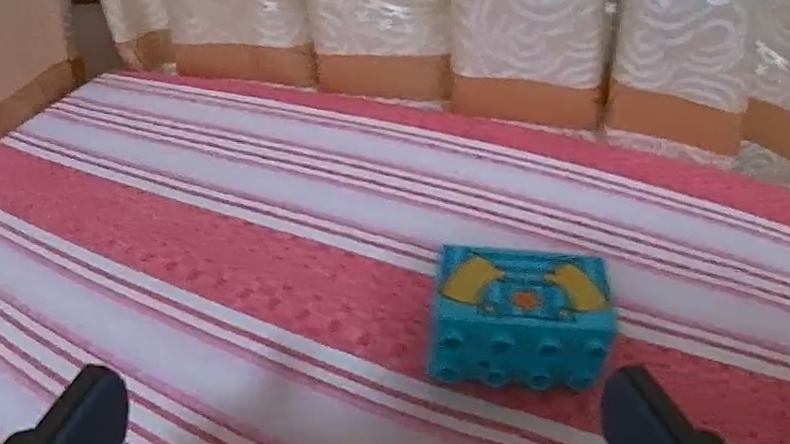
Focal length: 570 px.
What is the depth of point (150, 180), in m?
0.31
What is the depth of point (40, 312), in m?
0.22
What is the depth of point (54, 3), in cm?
39.7
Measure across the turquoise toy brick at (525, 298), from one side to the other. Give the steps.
Real size ≈ 4.9 cm
Opposite edges: (518, 387), (529, 251)
Apparent size = √((529 - 518)² + (387 - 251)²) = 136 px
